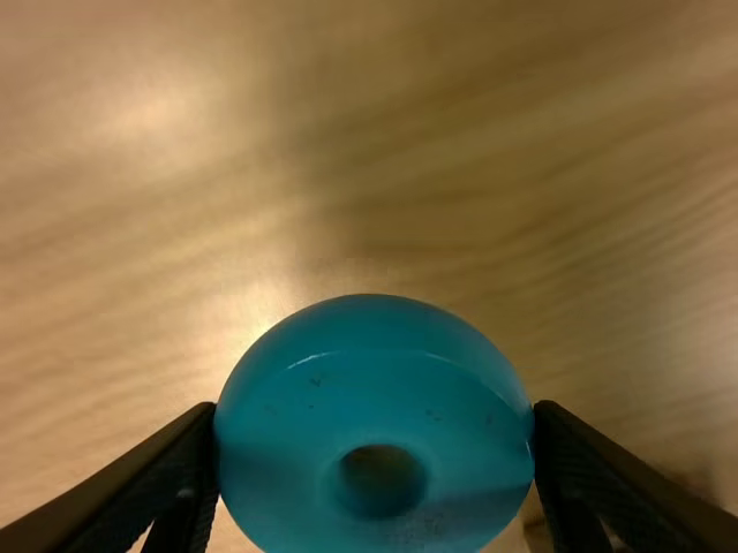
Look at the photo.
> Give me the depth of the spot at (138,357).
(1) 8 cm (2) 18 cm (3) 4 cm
2
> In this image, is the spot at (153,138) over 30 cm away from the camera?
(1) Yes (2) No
2
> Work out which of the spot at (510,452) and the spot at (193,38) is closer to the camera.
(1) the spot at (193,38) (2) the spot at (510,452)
2
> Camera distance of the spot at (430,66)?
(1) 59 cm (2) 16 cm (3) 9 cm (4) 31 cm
2
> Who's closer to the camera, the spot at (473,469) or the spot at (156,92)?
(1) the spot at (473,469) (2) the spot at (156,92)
1
